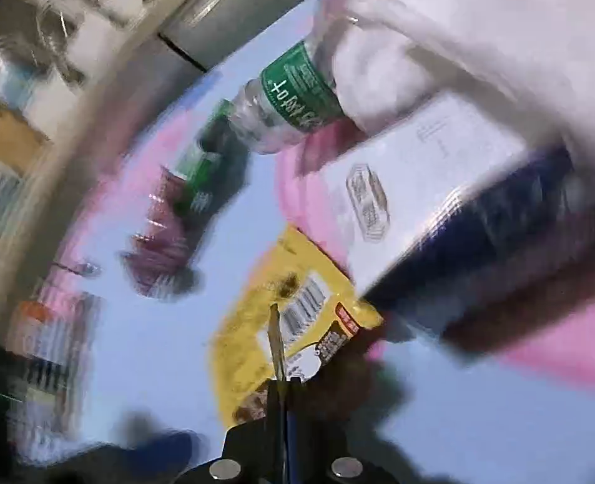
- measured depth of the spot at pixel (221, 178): 27 centimeters
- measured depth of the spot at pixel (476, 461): 9 centimeters
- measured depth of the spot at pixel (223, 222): 24 centimeters
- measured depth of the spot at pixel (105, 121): 67 centimeters
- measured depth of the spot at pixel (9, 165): 113 centimeters
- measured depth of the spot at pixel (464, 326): 11 centimeters
